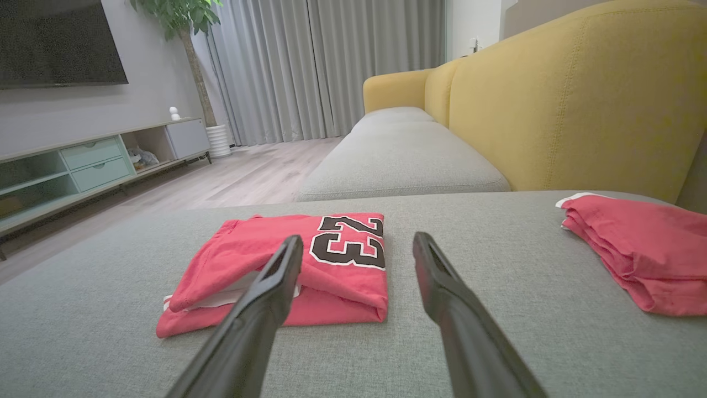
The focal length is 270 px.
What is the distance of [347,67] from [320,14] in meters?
0.642

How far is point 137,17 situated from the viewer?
7.911 feet

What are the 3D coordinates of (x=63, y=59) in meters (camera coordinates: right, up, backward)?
(-2.039, 1.132, -1.775)

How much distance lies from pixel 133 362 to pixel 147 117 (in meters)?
3.100

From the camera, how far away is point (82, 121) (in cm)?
196.7

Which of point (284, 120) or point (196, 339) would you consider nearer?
point (196, 339)

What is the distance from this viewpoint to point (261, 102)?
3661mm

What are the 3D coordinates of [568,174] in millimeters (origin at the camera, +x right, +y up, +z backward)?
(436, 95, -546)

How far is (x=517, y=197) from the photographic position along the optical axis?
435 mm

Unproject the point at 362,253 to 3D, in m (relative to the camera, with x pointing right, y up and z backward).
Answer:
(0.008, -0.032, -0.268)

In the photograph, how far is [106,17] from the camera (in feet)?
6.980

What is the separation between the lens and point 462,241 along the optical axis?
12.50 inches

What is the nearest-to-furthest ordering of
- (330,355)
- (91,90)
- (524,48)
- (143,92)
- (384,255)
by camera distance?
(330,355) < (384,255) < (524,48) < (91,90) < (143,92)

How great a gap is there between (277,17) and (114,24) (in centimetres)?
169.7

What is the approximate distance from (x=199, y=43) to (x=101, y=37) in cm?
140.5

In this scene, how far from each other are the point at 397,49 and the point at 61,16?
302.7 cm

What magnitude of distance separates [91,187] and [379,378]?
239.9 cm

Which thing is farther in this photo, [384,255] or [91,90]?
[91,90]

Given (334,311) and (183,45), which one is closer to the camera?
(334,311)

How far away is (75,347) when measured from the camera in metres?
0.248

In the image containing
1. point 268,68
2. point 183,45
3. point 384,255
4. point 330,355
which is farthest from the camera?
point 268,68

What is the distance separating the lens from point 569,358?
0.185m

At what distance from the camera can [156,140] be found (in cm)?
243.8
